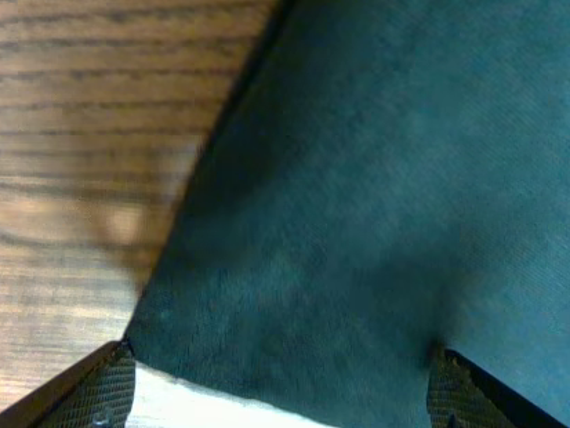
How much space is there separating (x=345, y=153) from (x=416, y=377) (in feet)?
0.197

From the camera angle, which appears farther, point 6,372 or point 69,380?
point 6,372

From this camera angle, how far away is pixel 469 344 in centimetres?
10.6

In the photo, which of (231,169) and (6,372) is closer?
(231,169)

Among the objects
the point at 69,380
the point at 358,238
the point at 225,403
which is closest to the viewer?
the point at 69,380

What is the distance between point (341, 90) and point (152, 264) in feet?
0.186

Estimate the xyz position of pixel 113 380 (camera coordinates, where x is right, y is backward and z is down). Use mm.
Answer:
(-33, -86, 32)

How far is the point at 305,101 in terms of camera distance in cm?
8.3

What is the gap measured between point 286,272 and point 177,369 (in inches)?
1.56

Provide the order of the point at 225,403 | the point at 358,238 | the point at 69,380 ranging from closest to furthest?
the point at 69,380
the point at 358,238
the point at 225,403

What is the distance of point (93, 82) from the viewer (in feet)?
0.279

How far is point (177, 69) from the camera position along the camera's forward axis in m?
0.084

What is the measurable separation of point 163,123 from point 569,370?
0.111m

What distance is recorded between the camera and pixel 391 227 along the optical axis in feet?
0.310

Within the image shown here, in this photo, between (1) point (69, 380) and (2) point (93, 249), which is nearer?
(1) point (69, 380)

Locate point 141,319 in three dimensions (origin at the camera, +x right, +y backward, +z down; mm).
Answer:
(-34, -108, 25)

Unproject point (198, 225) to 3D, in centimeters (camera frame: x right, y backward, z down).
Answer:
(-1.9, -9.6, 0.2)

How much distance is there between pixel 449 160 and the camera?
8.9 cm

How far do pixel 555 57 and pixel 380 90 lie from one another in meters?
0.032

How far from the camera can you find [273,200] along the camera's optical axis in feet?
0.302

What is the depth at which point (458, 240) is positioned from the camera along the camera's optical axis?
9.6 cm

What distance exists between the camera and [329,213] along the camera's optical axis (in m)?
0.093

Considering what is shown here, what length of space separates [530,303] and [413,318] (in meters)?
0.027
